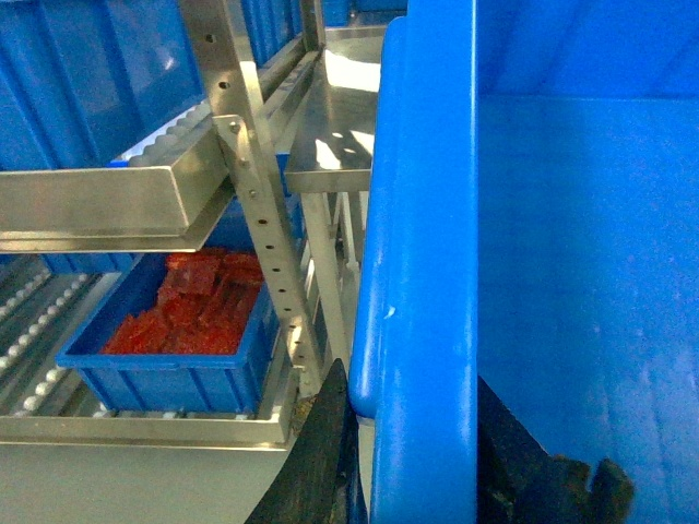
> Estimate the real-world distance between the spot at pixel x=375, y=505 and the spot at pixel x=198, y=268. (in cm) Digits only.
102.7
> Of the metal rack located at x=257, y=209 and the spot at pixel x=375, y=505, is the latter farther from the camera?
No.
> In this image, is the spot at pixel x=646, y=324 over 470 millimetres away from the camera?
No.
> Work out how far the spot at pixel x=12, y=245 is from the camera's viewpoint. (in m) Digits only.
0.520
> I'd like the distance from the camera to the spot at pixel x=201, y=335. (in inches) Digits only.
35.9
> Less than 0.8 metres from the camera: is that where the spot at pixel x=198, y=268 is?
No.
